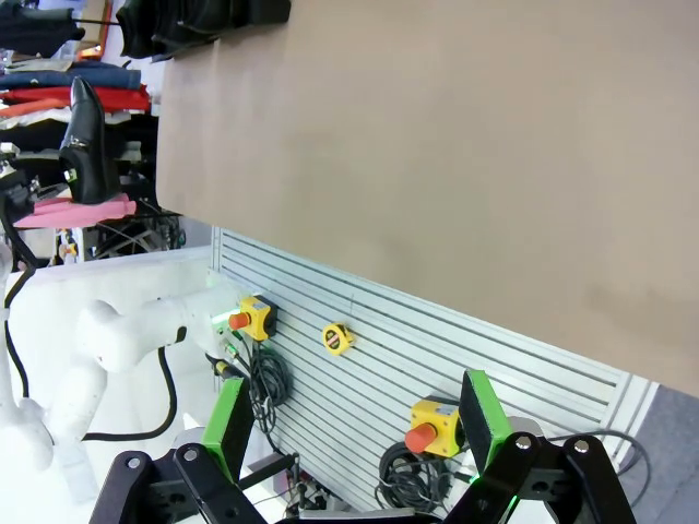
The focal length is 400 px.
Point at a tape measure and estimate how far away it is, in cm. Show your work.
Location: (339, 338)
Edges: (325, 327), (347, 349)
Span in pixels = √((347 − 325)² + (349 − 327)²) = 31 px
Actual span ≈ 6.1 cm
Depth = focal length × actual span ÷ span in pixels = 400 × 6.1 ÷ 31 = 78.7 cm
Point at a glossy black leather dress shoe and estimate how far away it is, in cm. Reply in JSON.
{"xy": [91, 174], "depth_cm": 58.9}
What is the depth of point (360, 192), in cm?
50.6
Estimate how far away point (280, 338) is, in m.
0.904
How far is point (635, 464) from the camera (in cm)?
43.5
